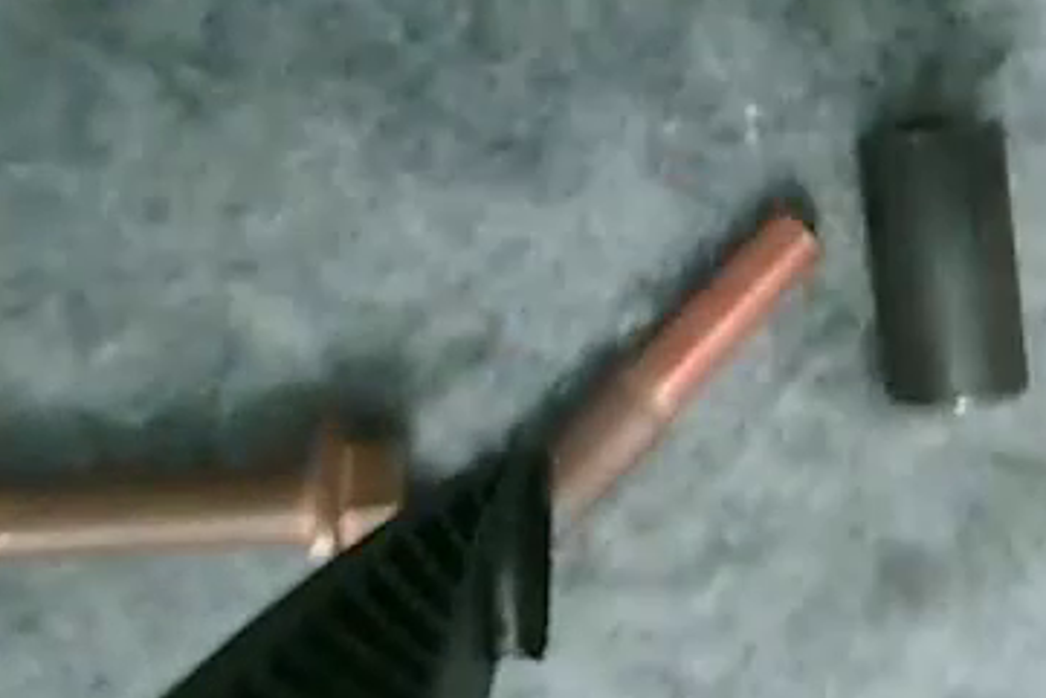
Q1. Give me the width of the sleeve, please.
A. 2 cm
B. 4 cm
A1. A.

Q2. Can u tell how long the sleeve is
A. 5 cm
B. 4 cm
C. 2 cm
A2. B.

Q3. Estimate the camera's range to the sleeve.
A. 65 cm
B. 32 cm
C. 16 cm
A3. C.

